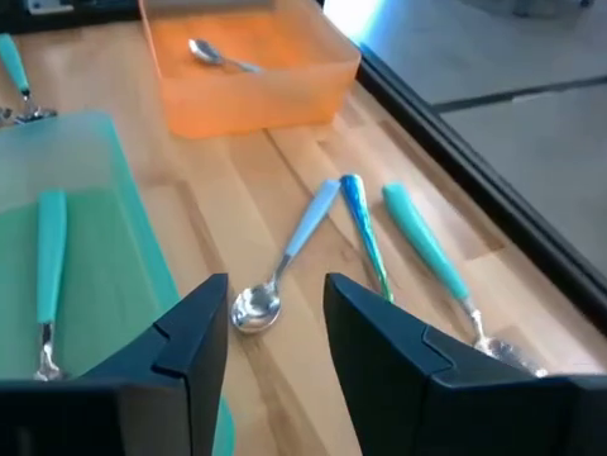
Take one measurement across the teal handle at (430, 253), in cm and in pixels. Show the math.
True size ~ 10.7 cm
Edges: (387, 185), (460, 299)
Size in pixels = sqrt((460 - 387)**2 + (299 - 185)**2) = 135 px
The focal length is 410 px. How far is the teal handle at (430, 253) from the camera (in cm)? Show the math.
Distance from the camera = focal length * true size / size in pixels = 410 * 10.7 / 135 = 32.5 cm
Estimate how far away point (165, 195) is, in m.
0.34
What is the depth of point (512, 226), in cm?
33.2
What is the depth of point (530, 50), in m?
2.27
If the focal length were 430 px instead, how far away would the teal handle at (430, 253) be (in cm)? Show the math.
Distance from the camera = focal length * true size / size in pixels = 430 * 10.7 / 135 = 34.1 cm
